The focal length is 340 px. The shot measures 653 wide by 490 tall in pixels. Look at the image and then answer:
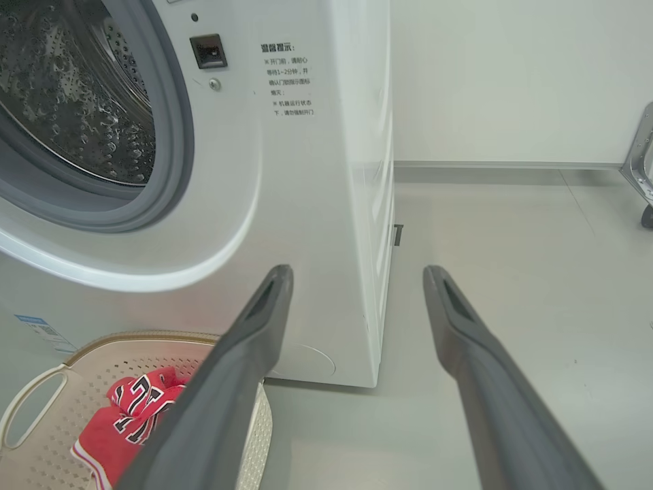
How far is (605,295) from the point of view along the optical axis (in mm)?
563

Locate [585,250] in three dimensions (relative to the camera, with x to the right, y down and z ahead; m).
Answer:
(0.529, 0.012, 0.651)

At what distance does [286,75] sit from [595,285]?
0.67 metres

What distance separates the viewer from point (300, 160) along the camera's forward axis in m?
0.25

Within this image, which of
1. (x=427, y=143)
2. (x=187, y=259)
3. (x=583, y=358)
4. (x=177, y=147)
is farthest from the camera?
(x=427, y=143)

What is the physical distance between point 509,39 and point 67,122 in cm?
78.7

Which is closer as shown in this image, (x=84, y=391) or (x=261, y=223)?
(x=261, y=223)

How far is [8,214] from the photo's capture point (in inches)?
15.28

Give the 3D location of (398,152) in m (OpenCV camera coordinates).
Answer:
(0.185, -0.239, 0.854)

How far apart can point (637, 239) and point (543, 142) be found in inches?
11.35

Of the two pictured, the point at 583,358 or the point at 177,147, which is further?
the point at 583,358

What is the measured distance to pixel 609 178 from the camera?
2.717ft

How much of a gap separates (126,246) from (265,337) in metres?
0.37

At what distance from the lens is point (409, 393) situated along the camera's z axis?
1.579 feet

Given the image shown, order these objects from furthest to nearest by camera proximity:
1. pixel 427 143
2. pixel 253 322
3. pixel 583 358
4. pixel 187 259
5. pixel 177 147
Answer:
pixel 427 143 → pixel 583 358 → pixel 187 259 → pixel 177 147 → pixel 253 322

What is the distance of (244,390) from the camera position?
0.222 ft

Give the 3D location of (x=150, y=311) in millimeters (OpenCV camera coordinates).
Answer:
(-220, 83, 427)

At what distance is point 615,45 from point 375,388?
30.74 inches

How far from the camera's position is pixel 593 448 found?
1.295 feet

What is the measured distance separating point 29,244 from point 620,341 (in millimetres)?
846

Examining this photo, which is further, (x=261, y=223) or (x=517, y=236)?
(x=517, y=236)

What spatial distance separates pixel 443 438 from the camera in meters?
0.43

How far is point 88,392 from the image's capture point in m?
0.45
